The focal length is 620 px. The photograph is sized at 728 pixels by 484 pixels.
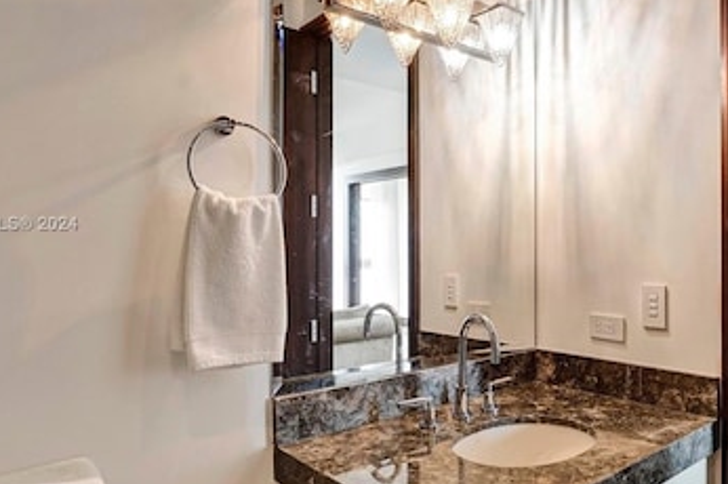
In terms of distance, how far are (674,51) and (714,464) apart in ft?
3.49

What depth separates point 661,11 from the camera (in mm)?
1537

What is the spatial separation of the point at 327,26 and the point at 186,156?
18.7 inches

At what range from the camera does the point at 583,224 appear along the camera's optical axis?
176 cm

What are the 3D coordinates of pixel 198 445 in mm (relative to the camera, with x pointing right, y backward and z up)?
(-308, -1298, -394)

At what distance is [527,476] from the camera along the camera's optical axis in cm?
114

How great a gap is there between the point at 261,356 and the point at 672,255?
3.47 ft

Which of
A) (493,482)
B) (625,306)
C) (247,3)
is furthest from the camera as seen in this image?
(625,306)

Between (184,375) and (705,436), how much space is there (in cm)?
116

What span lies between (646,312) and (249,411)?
40.8 inches

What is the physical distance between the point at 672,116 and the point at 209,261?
47.1 inches

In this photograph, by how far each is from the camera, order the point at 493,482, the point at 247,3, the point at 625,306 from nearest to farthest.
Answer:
the point at 493,482
the point at 247,3
the point at 625,306

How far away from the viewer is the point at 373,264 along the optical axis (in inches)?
62.9

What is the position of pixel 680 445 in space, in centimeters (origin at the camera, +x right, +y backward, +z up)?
(70, -128, -45)

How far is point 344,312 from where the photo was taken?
1.54 m

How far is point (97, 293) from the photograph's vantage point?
121 cm

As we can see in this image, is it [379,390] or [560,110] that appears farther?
[560,110]

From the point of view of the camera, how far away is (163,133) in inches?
49.9

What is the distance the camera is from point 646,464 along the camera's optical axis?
1189 millimetres

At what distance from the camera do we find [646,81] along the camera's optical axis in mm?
1579

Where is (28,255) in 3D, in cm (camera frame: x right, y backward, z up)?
(-54, -115, -2)

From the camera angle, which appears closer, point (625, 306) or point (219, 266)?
point (219, 266)
